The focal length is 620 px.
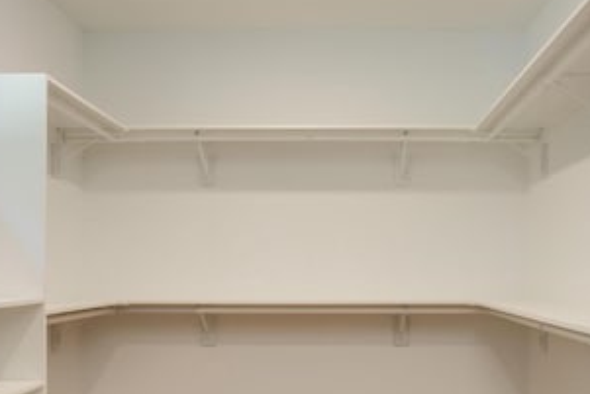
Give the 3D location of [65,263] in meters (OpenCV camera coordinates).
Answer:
(-1.16, 0.34, 3.09)

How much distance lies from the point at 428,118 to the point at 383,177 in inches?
15.6

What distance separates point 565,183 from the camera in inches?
111

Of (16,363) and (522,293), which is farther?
(522,293)

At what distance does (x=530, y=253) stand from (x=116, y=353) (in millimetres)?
2270

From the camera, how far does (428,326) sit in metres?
3.28

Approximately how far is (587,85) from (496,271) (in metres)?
1.21

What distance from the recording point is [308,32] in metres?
3.44

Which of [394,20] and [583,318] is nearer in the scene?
[583,318]

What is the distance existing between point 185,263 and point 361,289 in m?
0.96

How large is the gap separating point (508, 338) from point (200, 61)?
223cm

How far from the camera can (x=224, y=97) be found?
11.2 ft

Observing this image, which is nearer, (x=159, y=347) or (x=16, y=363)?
(x=16, y=363)

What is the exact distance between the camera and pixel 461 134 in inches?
124

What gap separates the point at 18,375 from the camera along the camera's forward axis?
2.21m

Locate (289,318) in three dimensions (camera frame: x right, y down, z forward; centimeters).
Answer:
(-3, 66, 329)

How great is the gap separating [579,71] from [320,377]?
76.4 inches

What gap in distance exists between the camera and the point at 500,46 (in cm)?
342

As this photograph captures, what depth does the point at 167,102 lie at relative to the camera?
11.2ft

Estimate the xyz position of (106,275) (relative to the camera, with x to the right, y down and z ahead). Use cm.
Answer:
(-103, 43, 333)

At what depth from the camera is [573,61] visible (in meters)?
2.12
